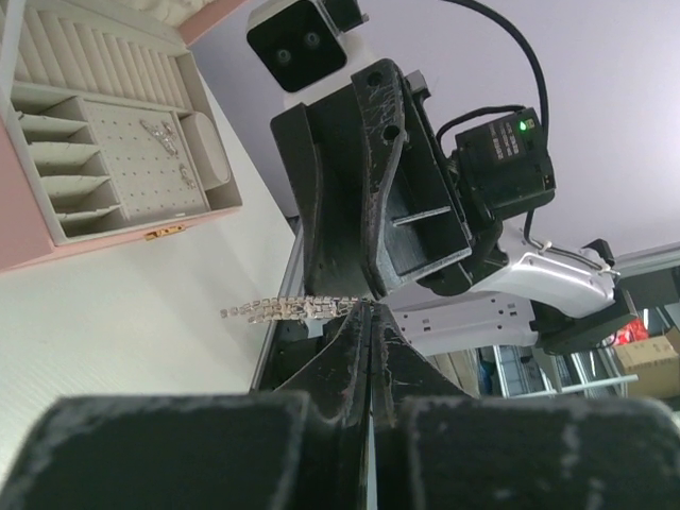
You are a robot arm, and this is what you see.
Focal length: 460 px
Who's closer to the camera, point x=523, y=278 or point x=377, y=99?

point x=377, y=99

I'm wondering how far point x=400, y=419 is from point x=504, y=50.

0.719 meters

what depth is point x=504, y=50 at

0.644 meters

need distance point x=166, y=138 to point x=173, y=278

0.150 meters

